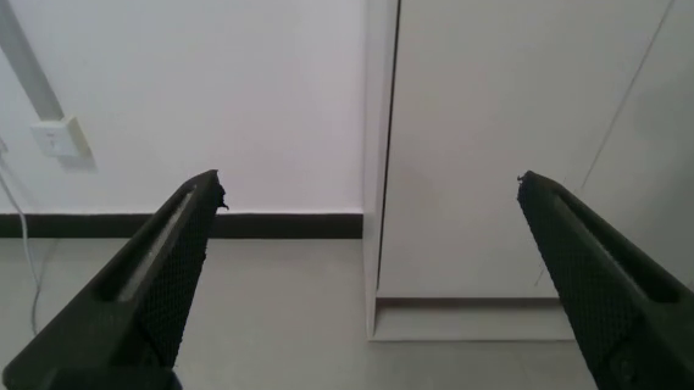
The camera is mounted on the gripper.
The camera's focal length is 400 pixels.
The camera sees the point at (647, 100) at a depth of 39.3 cm.
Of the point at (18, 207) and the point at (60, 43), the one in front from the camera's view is the point at (60, 43).
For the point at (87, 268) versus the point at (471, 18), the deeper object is the point at (87, 268).
